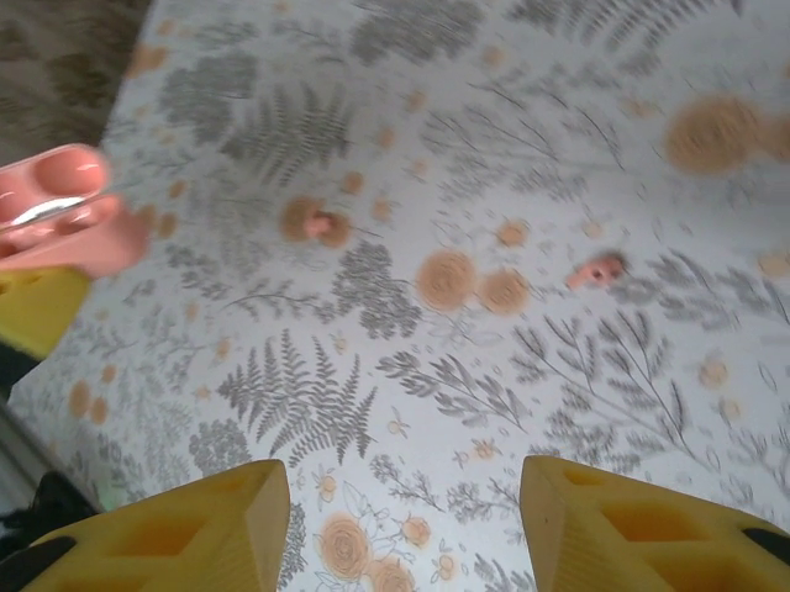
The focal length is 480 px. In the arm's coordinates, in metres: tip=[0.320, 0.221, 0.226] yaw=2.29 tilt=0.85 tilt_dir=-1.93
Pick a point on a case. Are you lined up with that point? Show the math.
Case: pixel (62, 204)
Spot straight below the gripper: (580, 448)
Error right in the image: about -0.160 m
Error up in the image: about 0.103 m
Image right, in the arm's axes = (cos(yaw), sin(yaw)) = (cos(2.29), sin(2.29)) = (-0.659, 0.752)
Image up, in the arm's axes = (-sin(yaw), cos(yaw)) = (-0.752, -0.659)
Move = error right * image right + error up * image up = -0.160 * (-0.659, 0.752) + 0.103 * (-0.752, -0.659) = (0.028, -0.188) m
Goal = tip + move = (0.320, 0.221) + (0.028, -0.188) = (0.348, 0.033) m
Length of the move = sqrt(0.028^2 + (-0.188)^2) = 0.190 m
Lined up (within 0.02 m)? 0.190 >= 0.02, so no
